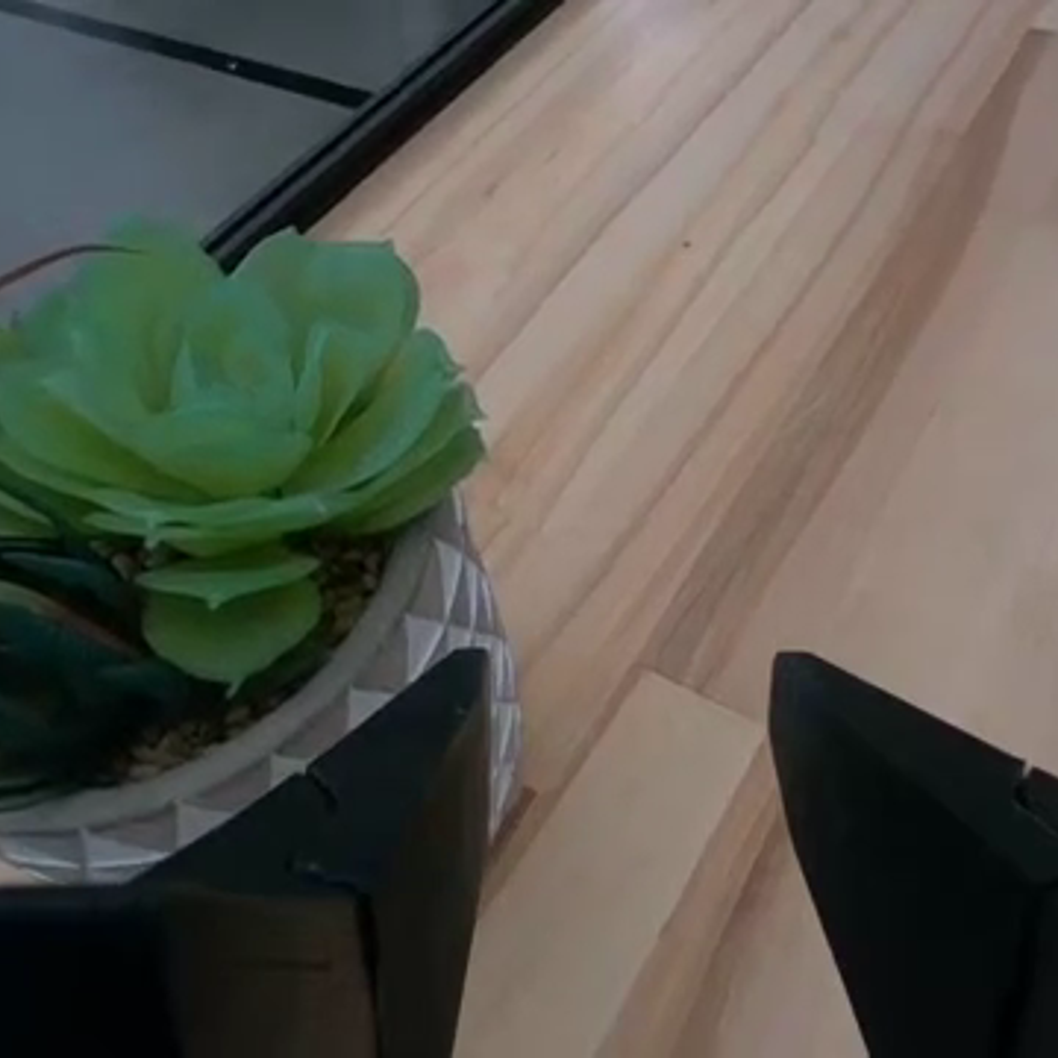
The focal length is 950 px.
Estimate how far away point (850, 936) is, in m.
0.086
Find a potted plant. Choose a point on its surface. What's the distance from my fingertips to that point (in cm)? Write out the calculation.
Where the fingertips would meet: at (635, 704), depth ~ 11.0 cm
Potted plant: at (160, 577), depth ~ 14.8 cm
Ahead = object depth - fingertip depth = 14.8 - 11.0 = 3.8 cm
Right of the fingertips ~ -7.0 cm
Down from the fingertips ~ -1.3 cm
Distance = sqrt(ahead**2 + right**2 + down**2) = sqrt(3.8**2 + (-7.0)**2 + (-1.3)**2) = 8.1 cm
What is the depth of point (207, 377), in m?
0.171
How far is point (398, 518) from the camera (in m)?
0.168
